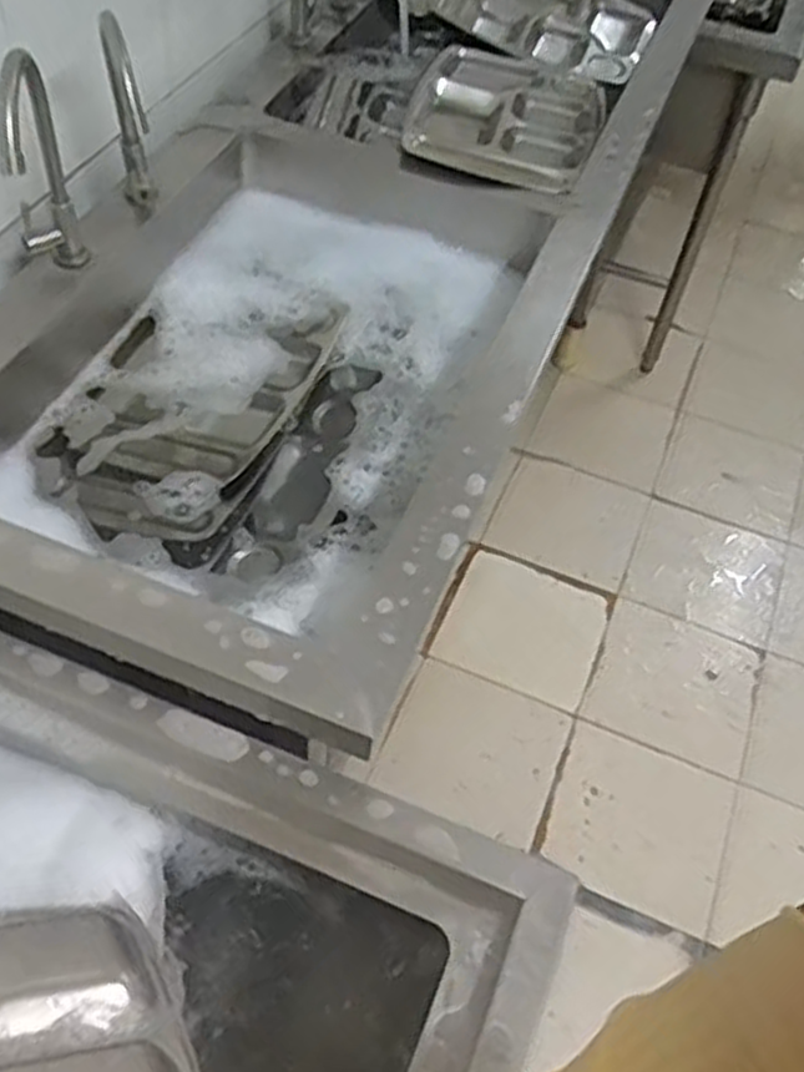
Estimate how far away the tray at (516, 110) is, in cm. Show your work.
Opposite edges: (414, 92), (594, 145)
Real size ≈ 27.3 cm
Apparent size = √((594 − 414)² + (145 − 92)²) = 188 px
Focal length ≈ 940 px
Depth = focal length × real size / apparent size = 940 × 27.3 / 188 = 136.5 cm
